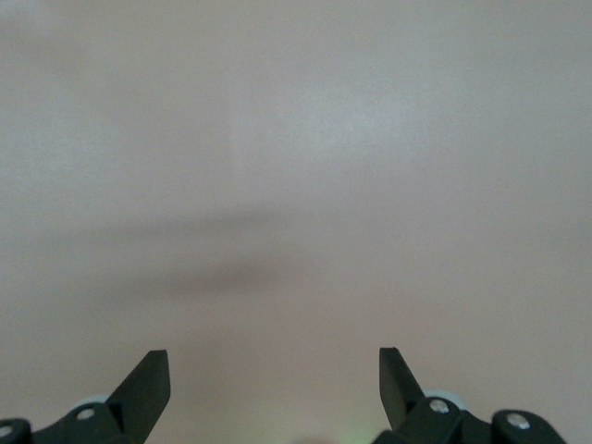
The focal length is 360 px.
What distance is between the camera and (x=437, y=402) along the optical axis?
0.336 ft

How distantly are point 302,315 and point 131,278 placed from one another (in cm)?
31.8

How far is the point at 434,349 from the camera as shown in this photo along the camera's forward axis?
67.7 centimetres

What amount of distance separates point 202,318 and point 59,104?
0.44 m

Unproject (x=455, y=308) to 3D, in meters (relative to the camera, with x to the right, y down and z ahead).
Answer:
(0.292, 0.158, 0.662)

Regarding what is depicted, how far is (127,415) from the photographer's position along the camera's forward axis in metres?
0.12

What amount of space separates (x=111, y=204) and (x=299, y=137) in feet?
1.14

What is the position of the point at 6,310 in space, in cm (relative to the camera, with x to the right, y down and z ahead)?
(-53.7, 16.0, 65.1)

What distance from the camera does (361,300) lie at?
65.7 cm

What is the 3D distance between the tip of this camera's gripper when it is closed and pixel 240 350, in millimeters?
548

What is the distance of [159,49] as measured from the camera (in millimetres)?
575

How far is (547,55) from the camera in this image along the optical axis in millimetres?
582

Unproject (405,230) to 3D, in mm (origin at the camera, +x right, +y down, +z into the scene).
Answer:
(190, 13, 634)

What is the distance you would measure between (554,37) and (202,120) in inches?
23.31

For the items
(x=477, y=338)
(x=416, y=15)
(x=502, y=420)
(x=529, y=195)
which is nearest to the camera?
(x=502, y=420)

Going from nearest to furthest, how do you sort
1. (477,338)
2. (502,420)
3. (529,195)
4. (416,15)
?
(502,420) < (416,15) < (529,195) < (477,338)

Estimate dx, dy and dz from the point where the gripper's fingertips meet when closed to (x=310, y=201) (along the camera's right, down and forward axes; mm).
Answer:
(32, -98, 459)

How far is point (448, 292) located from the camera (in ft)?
2.15

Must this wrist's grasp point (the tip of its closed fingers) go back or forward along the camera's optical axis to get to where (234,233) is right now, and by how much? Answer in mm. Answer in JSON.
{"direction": "forward", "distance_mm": 468}

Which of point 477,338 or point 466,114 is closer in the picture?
point 466,114

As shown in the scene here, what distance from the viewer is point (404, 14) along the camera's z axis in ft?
1.87

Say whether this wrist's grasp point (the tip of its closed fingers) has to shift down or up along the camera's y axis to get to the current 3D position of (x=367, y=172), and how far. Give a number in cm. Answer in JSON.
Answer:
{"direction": "up", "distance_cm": 14.7}

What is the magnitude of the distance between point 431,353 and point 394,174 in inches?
13.79

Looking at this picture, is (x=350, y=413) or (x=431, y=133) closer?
(x=431, y=133)

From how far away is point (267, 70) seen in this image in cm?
58.3

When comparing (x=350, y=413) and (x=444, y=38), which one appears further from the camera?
(x=350, y=413)

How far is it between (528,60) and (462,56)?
109 millimetres
